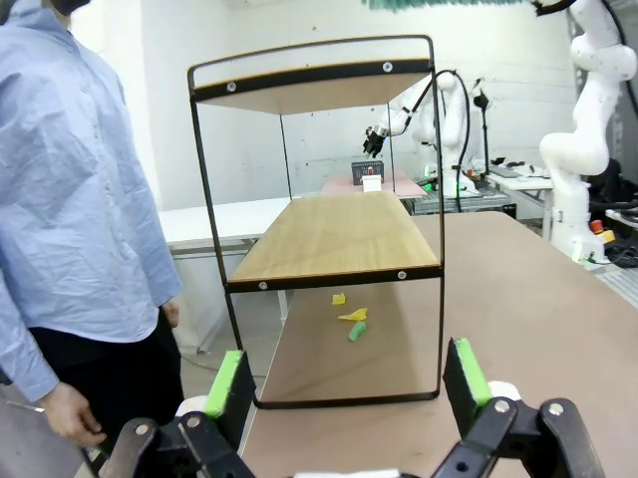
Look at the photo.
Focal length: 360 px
Measured from the camera, the spot at pixel x=522, y=446 is 87mm away.
The direct distance between the spot at pixel x=122, y=308 and the spot at pixel x=379, y=81 works out to 451mm.
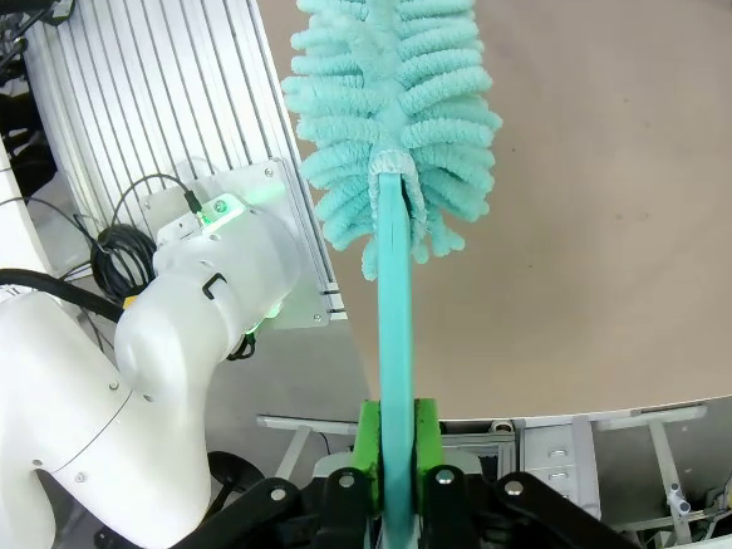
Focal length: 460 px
Measured from the camera, the spot at pixel x=391, y=455 is 116mm away.
The direct distance between the spot at pixel x=337, y=47 and the spot at pixel x=322, y=132 works out to 31mm.
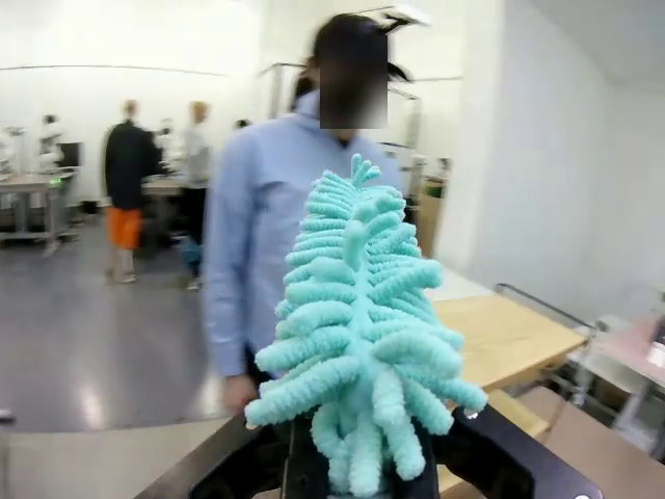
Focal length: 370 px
Measured from the camera, the spot at pixel x=620, y=382 is 1396mm away.
The direct distance between the spot at pixel x=620, y=382 and the spot at pixel x=630, y=448 works out to 955mm.
